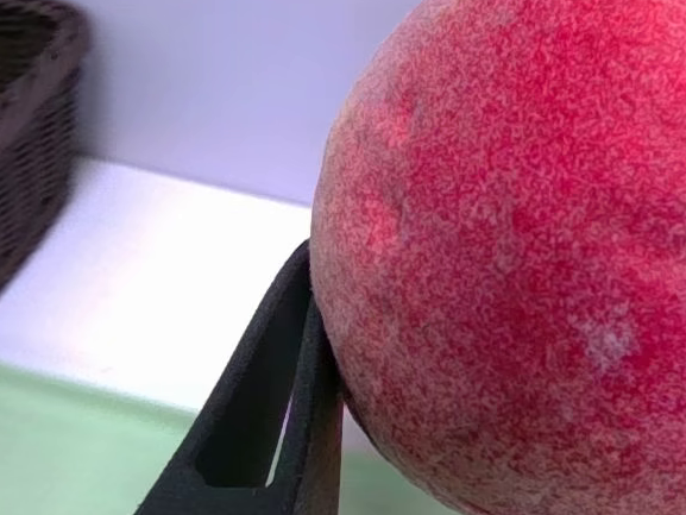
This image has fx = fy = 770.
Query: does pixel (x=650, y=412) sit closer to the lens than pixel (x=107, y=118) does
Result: Yes.
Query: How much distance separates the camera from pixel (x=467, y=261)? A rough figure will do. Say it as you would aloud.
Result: Seven centimetres.
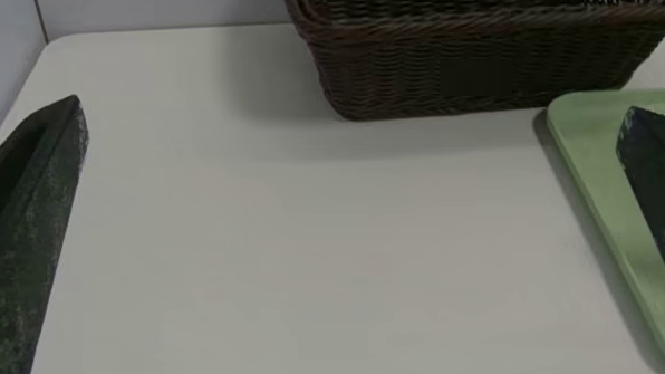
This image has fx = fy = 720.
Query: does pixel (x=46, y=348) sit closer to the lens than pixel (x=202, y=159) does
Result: Yes.
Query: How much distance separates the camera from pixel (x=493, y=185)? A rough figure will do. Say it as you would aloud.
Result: Fifty centimetres.
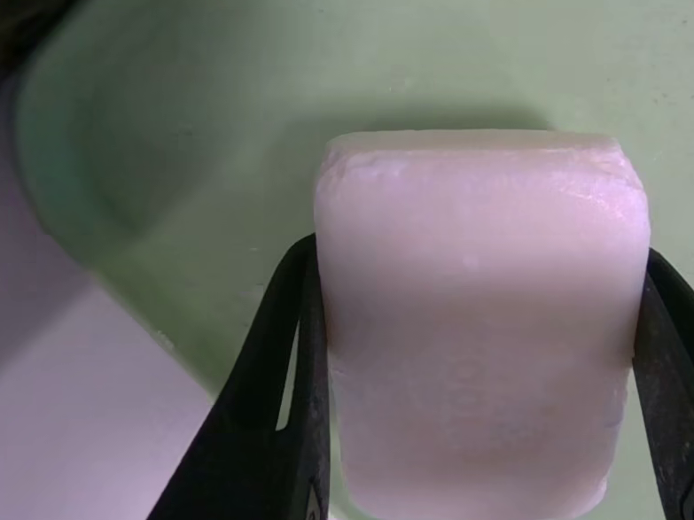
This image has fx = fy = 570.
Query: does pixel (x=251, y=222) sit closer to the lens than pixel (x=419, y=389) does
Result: No.
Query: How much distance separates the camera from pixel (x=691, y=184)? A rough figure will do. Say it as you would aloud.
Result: Twelve centimetres.
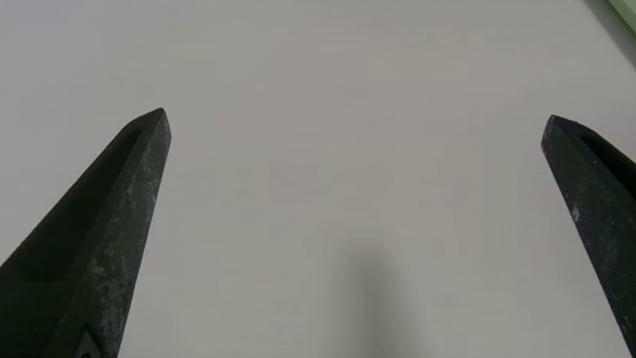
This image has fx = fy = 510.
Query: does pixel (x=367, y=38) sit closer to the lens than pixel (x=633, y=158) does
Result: No.
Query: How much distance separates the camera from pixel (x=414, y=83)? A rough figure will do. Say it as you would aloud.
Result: Twenty-seven centimetres.
